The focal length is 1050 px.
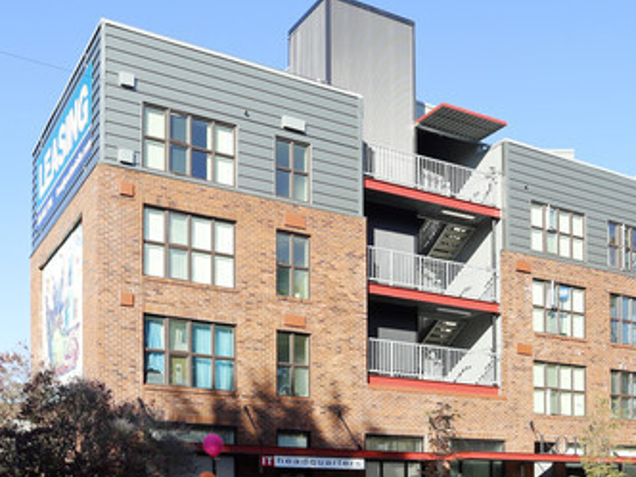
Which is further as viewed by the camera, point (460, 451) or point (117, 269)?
point (460, 451)

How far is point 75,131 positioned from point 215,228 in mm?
4699

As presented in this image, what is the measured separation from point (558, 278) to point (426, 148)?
236 inches

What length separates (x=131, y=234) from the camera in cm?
2471

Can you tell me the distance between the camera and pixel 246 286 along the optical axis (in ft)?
86.5

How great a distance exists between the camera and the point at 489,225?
3264 centimetres

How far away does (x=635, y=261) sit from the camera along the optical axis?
3618 cm

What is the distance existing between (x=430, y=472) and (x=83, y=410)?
1212cm

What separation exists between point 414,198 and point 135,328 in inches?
385

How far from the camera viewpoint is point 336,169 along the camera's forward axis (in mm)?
28671

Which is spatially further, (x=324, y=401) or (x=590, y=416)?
(x=590, y=416)

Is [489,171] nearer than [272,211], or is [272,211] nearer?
[272,211]

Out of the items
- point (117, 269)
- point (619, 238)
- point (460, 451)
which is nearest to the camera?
point (117, 269)

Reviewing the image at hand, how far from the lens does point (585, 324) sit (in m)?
34.0

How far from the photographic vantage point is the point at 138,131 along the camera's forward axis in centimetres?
2516

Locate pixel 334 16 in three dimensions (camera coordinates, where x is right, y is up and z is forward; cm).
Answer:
(51, 681, 3230)

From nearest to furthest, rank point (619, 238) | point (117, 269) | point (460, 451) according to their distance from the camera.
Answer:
1. point (117, 269)
2. point (460, 451)
3. point (619, 238)

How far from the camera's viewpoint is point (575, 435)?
32.9 m

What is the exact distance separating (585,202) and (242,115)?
13.4m

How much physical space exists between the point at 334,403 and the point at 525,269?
27.9 ft

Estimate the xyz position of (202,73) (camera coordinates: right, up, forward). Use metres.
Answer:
(-2.89, 4.12, 26.49)

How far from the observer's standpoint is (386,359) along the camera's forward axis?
97.5 ft

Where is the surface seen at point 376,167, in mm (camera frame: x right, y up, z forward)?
(1741, 2107, 31192)
